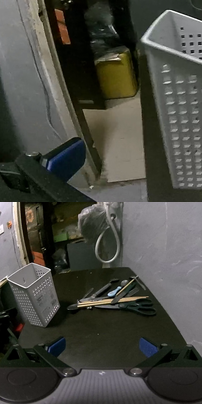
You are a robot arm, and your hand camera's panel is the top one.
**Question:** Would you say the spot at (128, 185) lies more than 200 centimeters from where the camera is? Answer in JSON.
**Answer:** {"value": false}

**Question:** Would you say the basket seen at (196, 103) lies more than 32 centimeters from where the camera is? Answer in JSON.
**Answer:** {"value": false}

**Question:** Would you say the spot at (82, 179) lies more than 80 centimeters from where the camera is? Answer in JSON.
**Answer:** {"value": true}

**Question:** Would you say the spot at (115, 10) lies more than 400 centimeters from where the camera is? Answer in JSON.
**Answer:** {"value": false}

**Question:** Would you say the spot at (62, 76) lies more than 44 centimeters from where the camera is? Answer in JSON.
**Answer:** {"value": true}

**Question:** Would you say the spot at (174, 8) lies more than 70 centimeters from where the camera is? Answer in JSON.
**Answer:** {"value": true}

